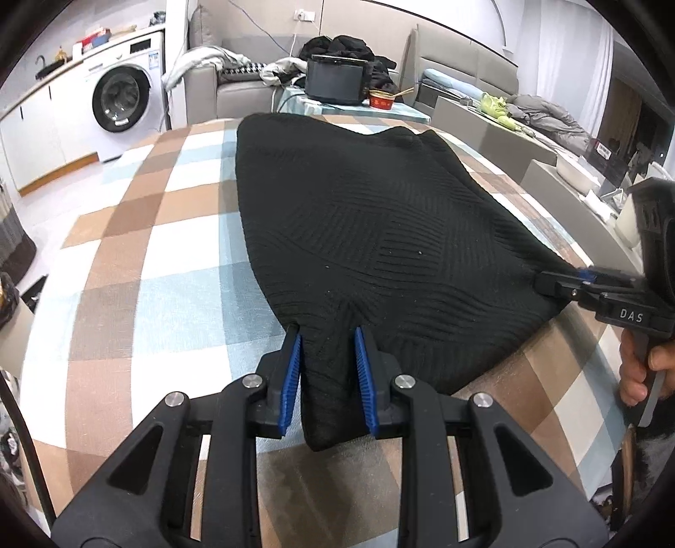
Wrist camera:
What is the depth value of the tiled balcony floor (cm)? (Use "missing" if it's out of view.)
missing
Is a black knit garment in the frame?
Yes.
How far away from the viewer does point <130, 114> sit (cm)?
110.2
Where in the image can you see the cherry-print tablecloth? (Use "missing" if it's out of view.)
missing
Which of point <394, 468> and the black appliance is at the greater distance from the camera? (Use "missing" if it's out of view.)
black appliance
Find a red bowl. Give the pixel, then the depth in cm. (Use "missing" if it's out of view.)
<382, 99>, 93.5 cm
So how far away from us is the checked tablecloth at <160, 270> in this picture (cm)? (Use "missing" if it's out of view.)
16.6
